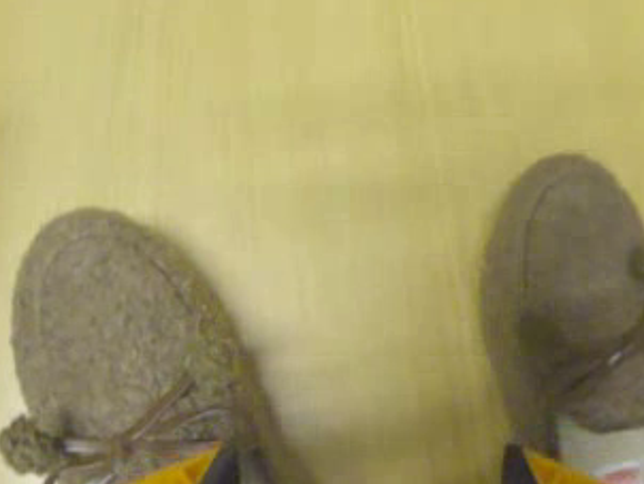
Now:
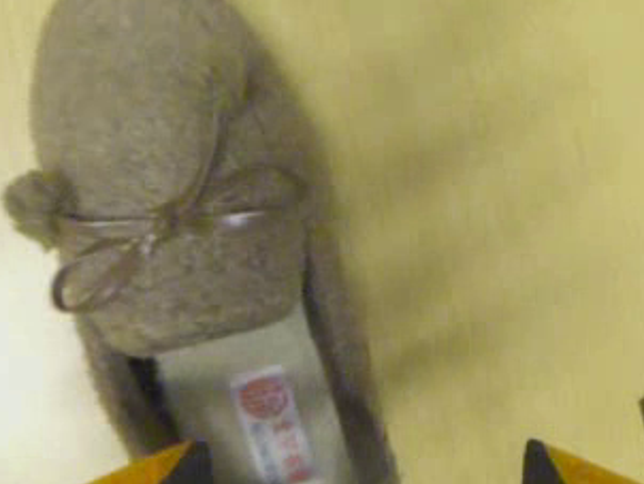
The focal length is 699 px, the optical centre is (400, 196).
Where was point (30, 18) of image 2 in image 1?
[448, 177]
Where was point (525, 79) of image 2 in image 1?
out of view
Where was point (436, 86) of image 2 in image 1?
out of view
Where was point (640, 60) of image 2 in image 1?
out of view
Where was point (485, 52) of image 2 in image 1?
out of view
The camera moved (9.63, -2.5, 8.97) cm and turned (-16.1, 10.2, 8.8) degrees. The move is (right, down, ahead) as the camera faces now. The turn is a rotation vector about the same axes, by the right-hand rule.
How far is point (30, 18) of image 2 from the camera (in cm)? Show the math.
Match in image 1: (448, 177)
Lens distortion: too large to triangulate
Estimated depth ~ 23.4 cm
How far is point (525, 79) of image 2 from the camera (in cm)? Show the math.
Match in image 1: out of view, so can't triangulate
Estimated depth ~ 29.7 cm
